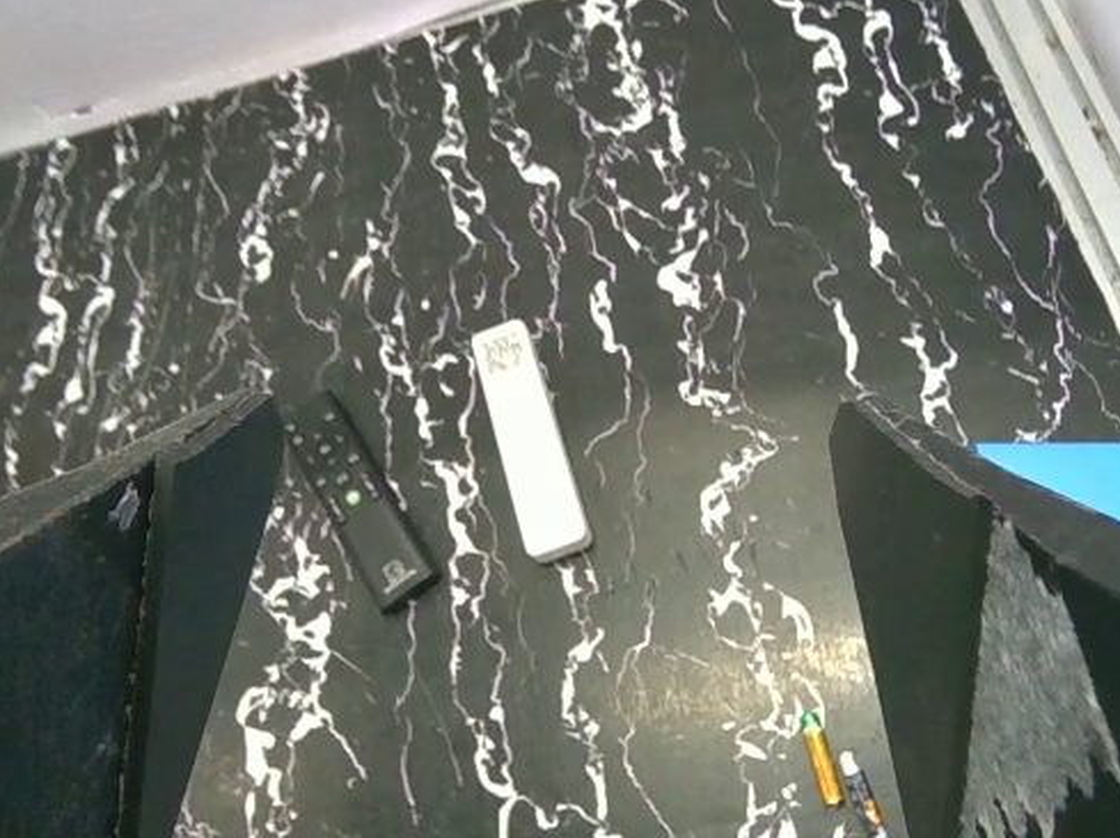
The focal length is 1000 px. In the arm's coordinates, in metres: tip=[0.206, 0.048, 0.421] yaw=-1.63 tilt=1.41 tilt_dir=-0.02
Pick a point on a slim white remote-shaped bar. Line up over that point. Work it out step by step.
Slim white remote-shaped bar: at (555, 534)
Spot straight below the gripper: (784, 734)
Error right in the image ≈ -0.113 m
Error up in the image ≈ 0.106 m
Image right, in the arm's axes = (cos(yaw), sin(yaw)) = (cos(-1.63), sin(-1.63)) = (-0.059, -0.998)
Image up, in the arm's axes = (-sin(yaw), cos(yaw)) = (0.998, -0.059)
Move = error right * image right + error up * image up = -0.113 * (-0.059, -0.998) + 0.106 * (0.998, -0.059) = (0.112, 0.107) m
Goal = tip + move = (0.206, 0.048) + (0.112, 0.107) = (0.318, 0.155) m
Distance to move = sqrt(0.112^2 + 0.107^2) = 0.155 m
Already lined up (within 0.02 m)? 0.155 >= 0.02, so no
